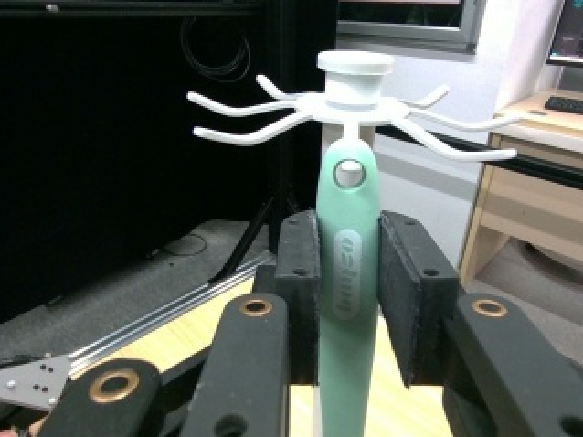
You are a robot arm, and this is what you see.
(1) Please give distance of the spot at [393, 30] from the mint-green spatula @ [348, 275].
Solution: It's about 5.1 ft.
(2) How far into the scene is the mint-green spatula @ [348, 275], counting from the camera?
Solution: The mint-green spatula @ [348, 275] sits about 0.4 ft away.
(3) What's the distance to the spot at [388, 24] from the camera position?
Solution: Somewhere near 4.8 ft.
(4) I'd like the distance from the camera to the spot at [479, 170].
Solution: Estimated at 4.4 ft.
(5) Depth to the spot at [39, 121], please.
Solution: The depth is 4.0 ft.
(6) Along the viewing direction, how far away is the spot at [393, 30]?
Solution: About 4.7 ft from the camera.
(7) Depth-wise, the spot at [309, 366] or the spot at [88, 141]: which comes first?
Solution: the spot at [309, 366]
